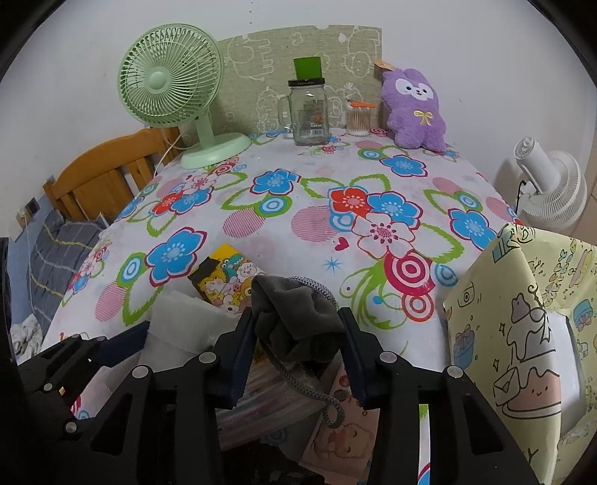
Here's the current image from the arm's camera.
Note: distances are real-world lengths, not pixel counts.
| distance point (x=192, y=190) to point (x=233, y=369) | 0.354 m |
| distance point (x=412, y=232) to point (x=322, y=239) | 0.099 m |
| distance point (x=259, y=210) to point (x=288, y=204) | 0.037 m |
| depth order point (x=412, y=232) vs point (x=288, y=204) - farther | point (x=288, y=204) |
| point (x=192, y=190) range from camera | 0.352 m |
| more remote of point (x=233, y=369) and point (x=259, y=210) | point (x=259, y=210) |
